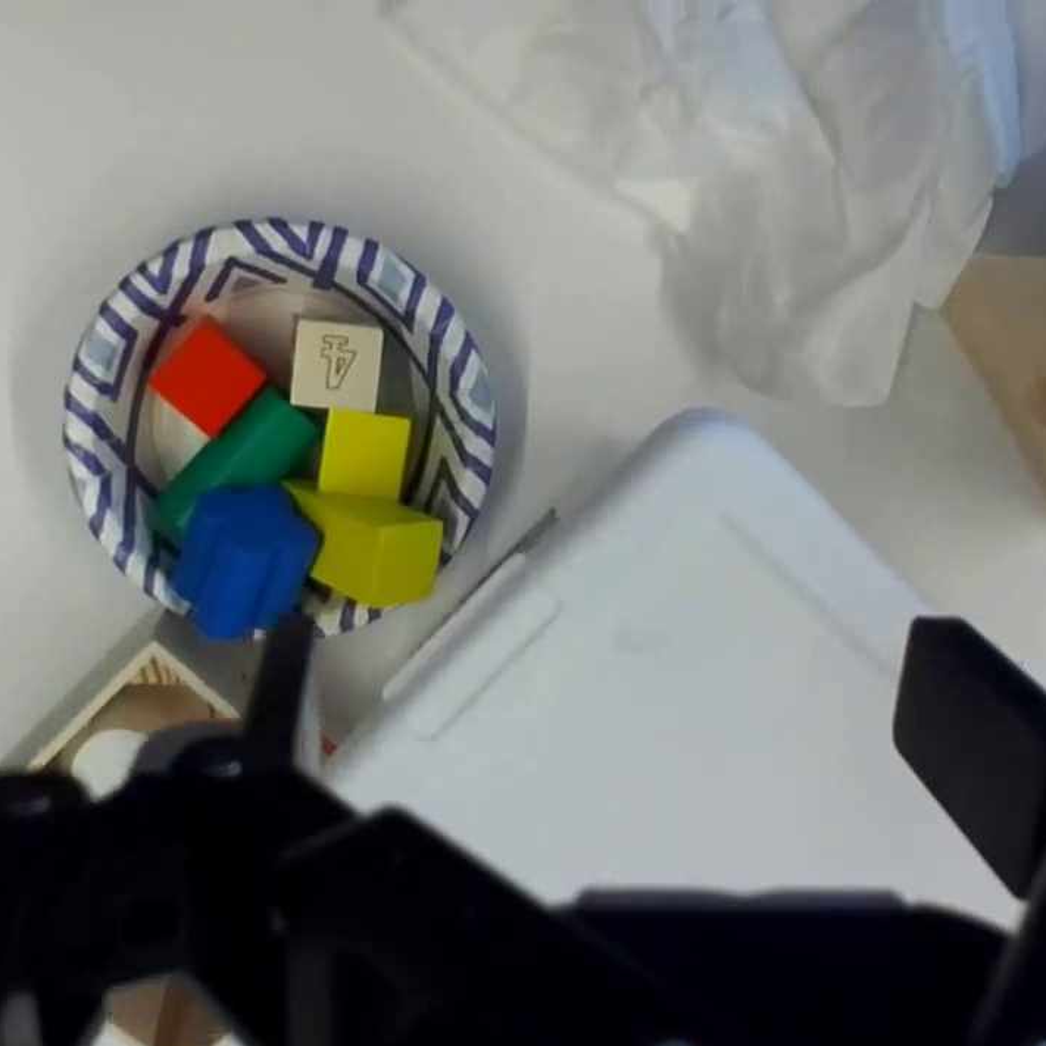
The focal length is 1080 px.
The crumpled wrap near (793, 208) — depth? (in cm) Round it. The camera is 39 cm from the crumpled wrap near (793, 208).
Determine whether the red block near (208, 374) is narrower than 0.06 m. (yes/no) yes
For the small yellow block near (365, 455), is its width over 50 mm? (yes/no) no
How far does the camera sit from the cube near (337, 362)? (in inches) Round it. 16 in from the camera.
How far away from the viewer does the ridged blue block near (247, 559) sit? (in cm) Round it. Roughly 38 cm.
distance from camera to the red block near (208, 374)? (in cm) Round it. Its depth is about 40 cm.
